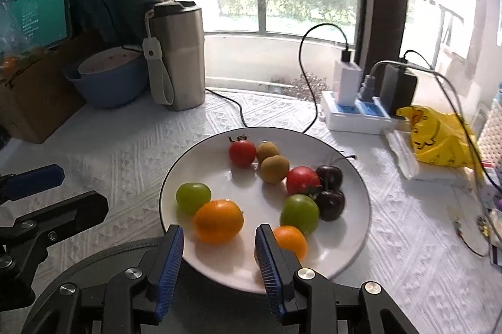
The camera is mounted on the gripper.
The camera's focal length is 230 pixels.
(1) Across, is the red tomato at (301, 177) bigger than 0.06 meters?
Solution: no
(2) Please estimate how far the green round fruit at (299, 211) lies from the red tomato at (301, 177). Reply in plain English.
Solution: Measured point to point, the green round fruit at (299, 211) and the red tomato at (301, 177) are 0.038 meters apart.
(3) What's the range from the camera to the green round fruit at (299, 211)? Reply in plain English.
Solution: The green round fruit at (299, 211) appears at a camera distance of 0.158 meters.
